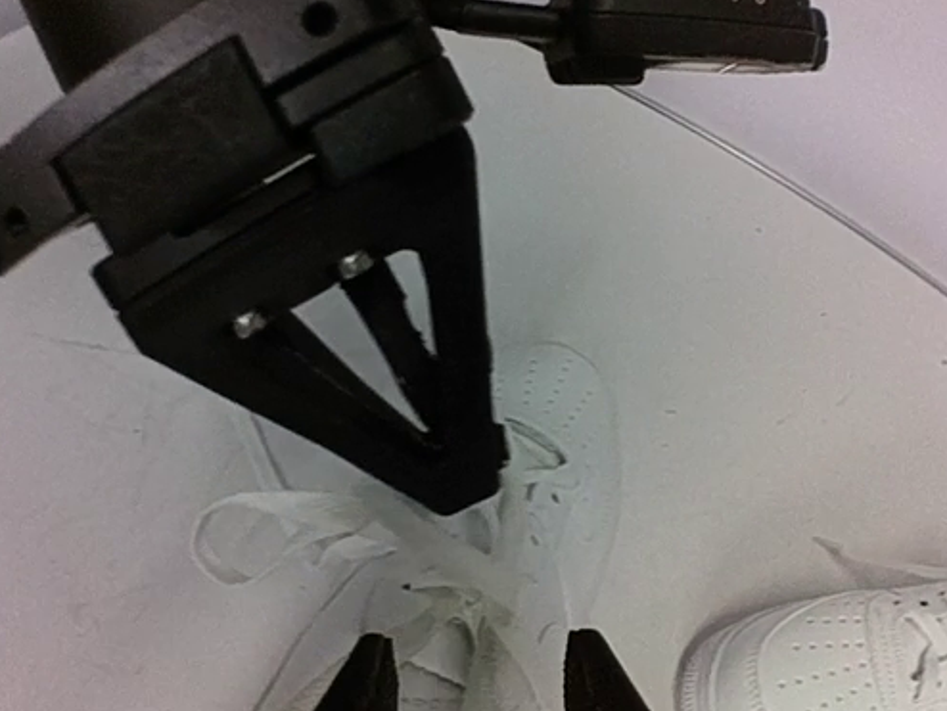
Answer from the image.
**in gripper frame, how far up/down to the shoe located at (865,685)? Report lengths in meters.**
It's 0.145 m down.

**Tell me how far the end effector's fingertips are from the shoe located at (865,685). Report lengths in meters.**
0.225 m in a straight line.

